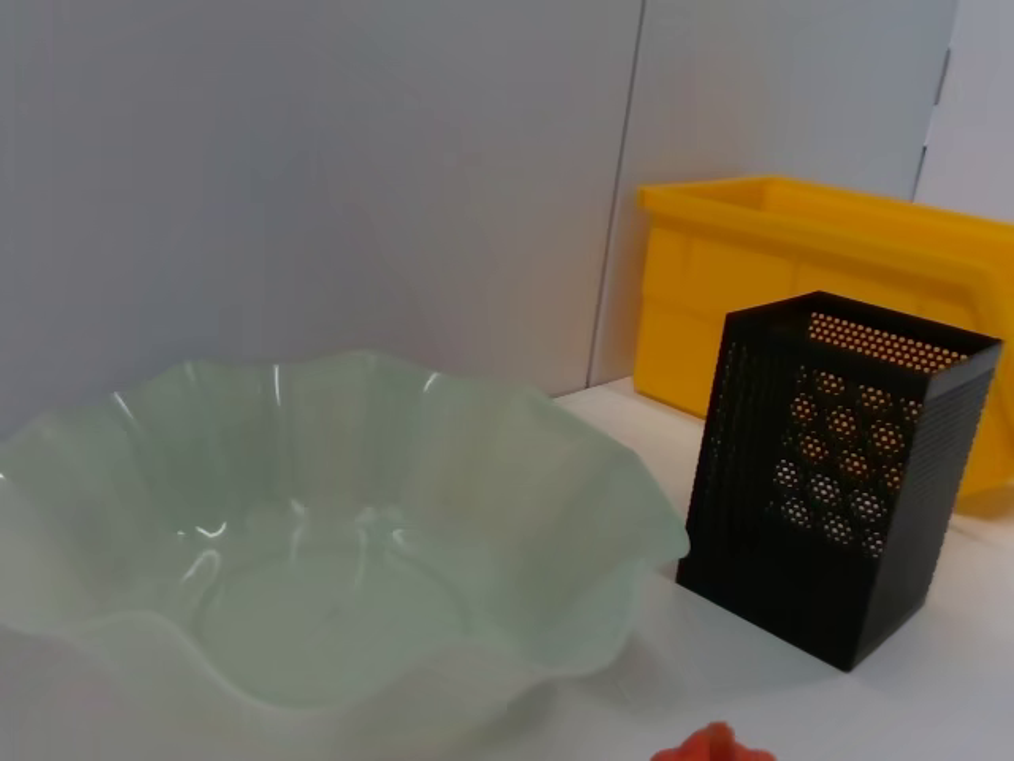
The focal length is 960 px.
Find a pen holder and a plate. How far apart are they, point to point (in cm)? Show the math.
Pen holder: at (832, 474), depth: about 32.3 cm
Plate: at (301, 538), depth: about 37.4 cm
Gap across the image: about 18.9 cm
Depth gap = 37.4 - 32.3 = 5.1 cm
Total distance = sqrt(gap across the image^2 + depth gap^2) = sqrt(18.9^2 + 5.1^2) = 19.6 cm
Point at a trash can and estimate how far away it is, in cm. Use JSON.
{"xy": [791, 270], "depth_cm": 47.8}
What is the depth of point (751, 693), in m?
0.315
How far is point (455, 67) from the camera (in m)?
0.433
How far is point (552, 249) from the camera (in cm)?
51.6
